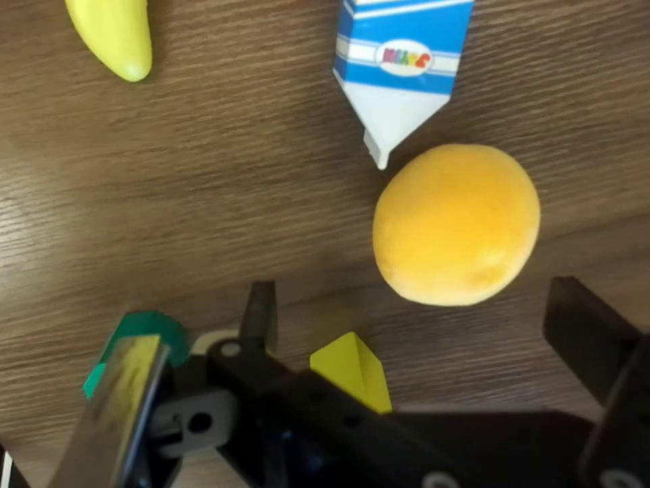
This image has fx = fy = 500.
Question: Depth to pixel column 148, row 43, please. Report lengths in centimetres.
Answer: 19.2 cm

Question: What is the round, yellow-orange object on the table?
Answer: It looks like a piece of fruit, either real or a toy.

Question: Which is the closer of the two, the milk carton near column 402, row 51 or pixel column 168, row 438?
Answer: pixel column 168, row 438

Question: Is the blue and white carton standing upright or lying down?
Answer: The carton is lying down on its side.

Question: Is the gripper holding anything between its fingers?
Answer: No, the gripper's fingers are apart and not holding anything.

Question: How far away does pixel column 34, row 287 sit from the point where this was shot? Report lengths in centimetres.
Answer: 25.0 cm

